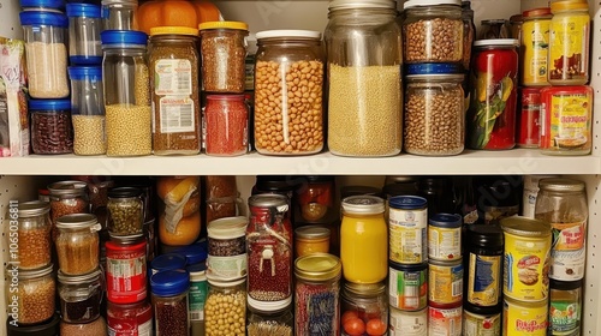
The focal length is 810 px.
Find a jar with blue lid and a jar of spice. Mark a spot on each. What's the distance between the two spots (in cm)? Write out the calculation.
Jar with blue lid: at (434, 109), depth ≈ 114.0 cm
Jar of spice: at (126, 93), depth ≈ 116.9 cm
Gap in the image plane ≈ 43.8 cm
Depth gap = 116.9 − 114.0 = 2.9 cm
Distance = √(gap in the image plane² + depth gap²) = √(43.8² + 2.9²) = 43.9 cm
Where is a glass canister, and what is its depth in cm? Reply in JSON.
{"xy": [174, 90], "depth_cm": 115.5}
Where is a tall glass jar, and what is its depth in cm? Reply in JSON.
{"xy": [289, 93], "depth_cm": 114.5}
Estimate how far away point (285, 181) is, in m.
1.276
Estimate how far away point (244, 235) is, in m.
1.203
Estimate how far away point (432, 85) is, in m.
1.144
